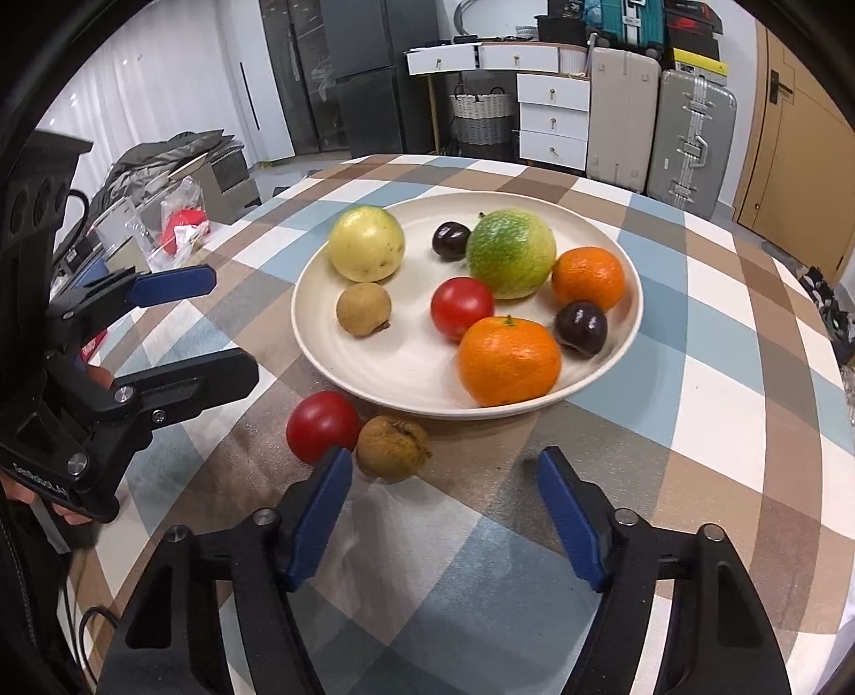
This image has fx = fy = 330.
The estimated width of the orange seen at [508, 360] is 4 centimeters.
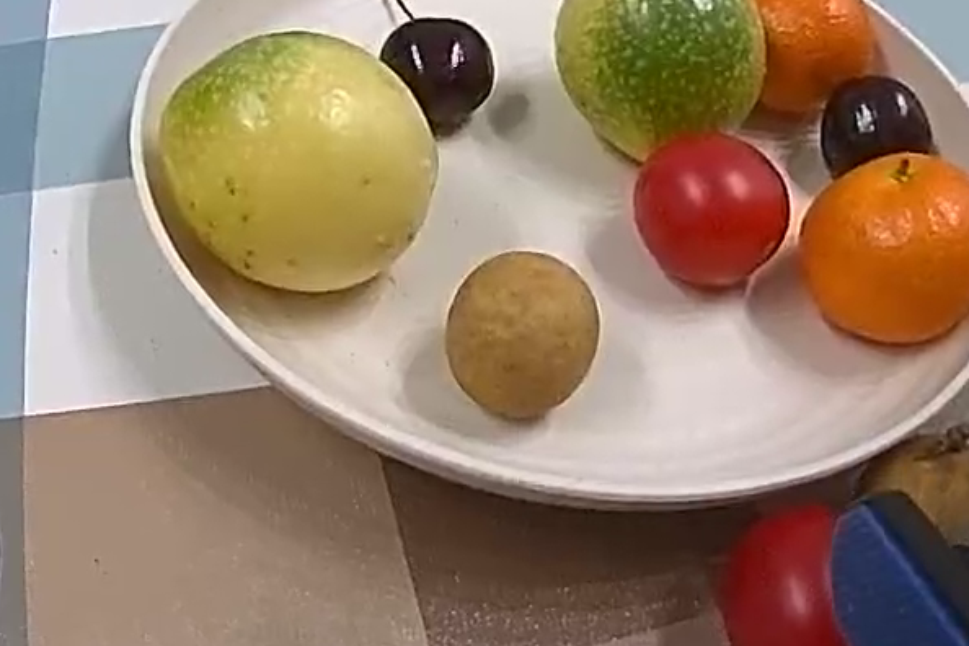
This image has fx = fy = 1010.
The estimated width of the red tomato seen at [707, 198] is 3 centimeters.
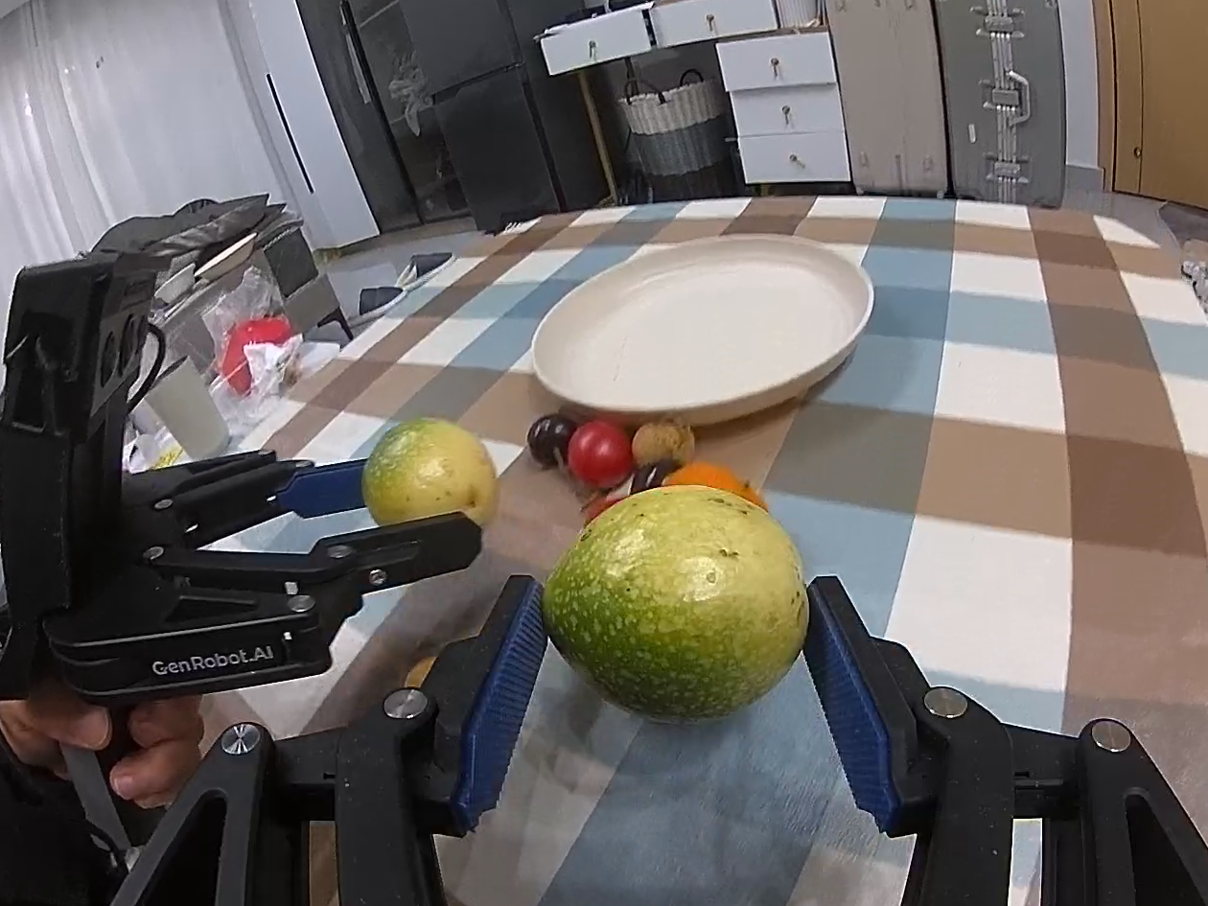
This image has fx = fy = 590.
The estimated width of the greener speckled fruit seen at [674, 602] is 5 centimeters.
